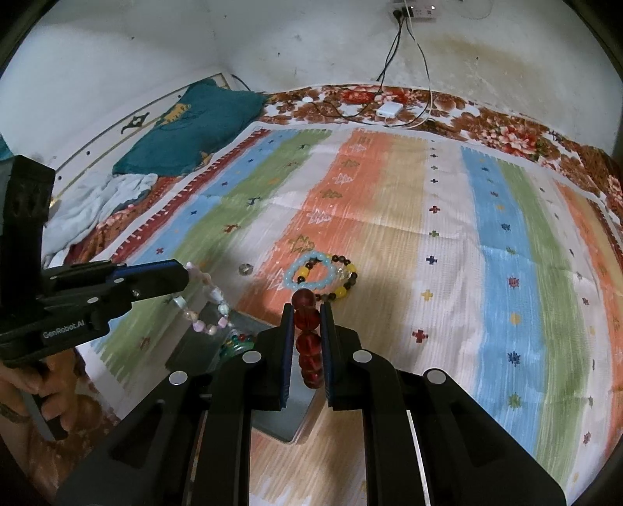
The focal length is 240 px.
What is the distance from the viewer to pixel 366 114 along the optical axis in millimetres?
722

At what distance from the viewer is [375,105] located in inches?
29.45

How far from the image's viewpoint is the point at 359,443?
0.168 meters

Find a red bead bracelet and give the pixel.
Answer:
[308,317]

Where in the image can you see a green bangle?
(234,346)

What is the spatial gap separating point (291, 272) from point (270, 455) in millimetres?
231

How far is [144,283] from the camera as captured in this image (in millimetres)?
120

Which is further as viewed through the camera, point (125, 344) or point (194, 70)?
point (194, 70)

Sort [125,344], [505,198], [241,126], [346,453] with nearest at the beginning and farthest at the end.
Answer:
[346,453] < [125,344] < [505,198] < [241,126]

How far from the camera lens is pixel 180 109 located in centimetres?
74.2

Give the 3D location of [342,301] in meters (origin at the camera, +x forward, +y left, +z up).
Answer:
(0.287, -0.039, -0.057)

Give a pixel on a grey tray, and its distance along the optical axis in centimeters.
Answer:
(280, 420), 14.8 centimeters

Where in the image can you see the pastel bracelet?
[224,310]

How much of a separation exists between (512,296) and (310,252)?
11.95 inches

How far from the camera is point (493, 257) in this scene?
0.285 metres

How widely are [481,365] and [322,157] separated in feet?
1.724

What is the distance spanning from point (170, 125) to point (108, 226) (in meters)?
0.456

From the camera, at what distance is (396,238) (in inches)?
13.53

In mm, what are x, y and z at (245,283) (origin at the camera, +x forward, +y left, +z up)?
(322, 90, -40)

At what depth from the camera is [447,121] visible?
616mm

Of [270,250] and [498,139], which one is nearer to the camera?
[270,250]
